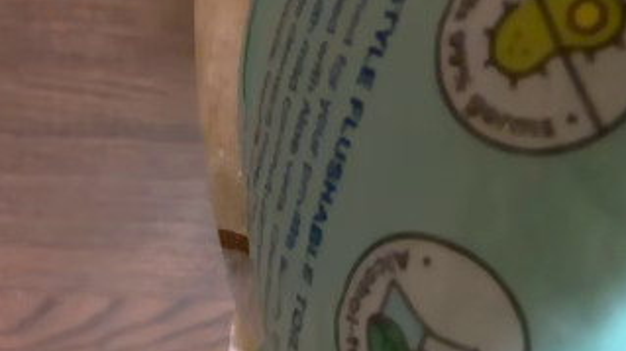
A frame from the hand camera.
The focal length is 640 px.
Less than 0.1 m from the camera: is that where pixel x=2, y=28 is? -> Nope.
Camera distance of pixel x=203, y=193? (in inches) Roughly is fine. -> Approximately 11 in.
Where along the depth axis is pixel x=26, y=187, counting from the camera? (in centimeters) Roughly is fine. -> Approximately 29 cm.
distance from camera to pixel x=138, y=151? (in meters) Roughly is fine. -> Approximately 0.28 m.
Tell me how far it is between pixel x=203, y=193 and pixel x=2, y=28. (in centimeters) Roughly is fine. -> Approximately 10 cm.
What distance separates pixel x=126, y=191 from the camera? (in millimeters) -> Approximately 287 mm.
